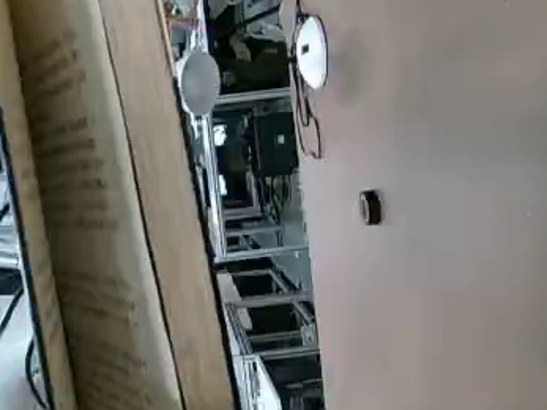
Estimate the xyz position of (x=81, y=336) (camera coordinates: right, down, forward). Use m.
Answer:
(-0.068, 0.047, 0.208)

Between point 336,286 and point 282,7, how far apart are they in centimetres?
68.1

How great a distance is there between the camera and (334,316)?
1.384 metres

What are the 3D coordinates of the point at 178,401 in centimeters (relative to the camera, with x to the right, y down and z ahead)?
(-2.6, 5.4, 16.5)

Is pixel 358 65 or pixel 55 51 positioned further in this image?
pixel 358 65

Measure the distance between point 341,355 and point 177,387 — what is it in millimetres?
1240

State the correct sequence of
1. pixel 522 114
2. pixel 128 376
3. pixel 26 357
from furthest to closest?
1. pixel 26 357
2. pixel 522 114
3. pixel 128 376

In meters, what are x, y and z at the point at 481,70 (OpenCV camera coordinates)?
(0.203, -0.133, 0.643)

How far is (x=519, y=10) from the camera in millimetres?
570

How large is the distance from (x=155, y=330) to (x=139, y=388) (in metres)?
0.028

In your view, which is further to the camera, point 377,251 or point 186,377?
point 377,251

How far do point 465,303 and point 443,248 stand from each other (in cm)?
7.5

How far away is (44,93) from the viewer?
0.187 m

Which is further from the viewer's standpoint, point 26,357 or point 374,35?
point 374,35

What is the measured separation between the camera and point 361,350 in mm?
1195

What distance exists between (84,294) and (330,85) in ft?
3.420

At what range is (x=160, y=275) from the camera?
0.160 meters

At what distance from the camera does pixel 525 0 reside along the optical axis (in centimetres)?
55.8

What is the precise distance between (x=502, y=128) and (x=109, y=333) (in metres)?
0.519

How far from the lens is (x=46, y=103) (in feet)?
0.615

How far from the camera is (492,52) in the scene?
0.620m

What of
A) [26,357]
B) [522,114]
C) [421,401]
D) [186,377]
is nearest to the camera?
[186,377]

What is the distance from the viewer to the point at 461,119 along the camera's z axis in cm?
69.8
